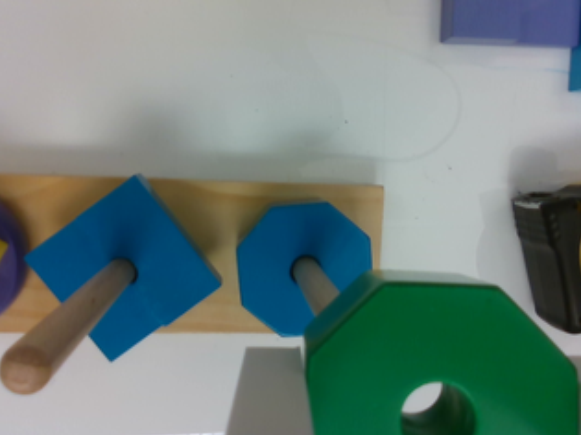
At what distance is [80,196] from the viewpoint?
30.6cm

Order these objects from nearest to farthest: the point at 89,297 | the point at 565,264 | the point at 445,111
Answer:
the point at 89,297, the point at 565,264, the point at 445,111

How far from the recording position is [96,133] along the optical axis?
12.72 inches

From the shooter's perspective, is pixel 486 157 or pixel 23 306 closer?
pixel 23 306

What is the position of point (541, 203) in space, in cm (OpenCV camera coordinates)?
(13.7, -0.8, 31.1)

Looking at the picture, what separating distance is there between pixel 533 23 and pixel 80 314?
0.29 meters

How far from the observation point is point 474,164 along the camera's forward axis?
34.3cm

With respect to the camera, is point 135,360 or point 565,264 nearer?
point 565,264

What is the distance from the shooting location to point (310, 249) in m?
0.29

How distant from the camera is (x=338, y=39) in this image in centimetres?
32.7

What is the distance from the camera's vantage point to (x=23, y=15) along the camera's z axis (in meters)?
0.31

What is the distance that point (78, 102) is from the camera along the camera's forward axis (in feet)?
1.05

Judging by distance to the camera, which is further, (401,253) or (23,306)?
(401,253)

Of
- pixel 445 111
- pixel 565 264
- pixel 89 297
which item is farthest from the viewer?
pixel 445 111

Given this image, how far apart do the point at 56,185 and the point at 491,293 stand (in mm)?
258

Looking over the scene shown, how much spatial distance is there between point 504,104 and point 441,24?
0.198ft

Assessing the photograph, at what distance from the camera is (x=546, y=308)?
333mm

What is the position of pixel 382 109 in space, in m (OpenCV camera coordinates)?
(0.055, -0.064, 0.335)

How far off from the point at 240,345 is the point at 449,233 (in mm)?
145

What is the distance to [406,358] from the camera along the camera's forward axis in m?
0.11

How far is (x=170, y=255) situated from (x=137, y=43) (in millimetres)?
127

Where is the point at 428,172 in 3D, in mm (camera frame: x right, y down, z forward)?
(83, -27, 342)

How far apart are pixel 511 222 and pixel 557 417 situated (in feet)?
0.84
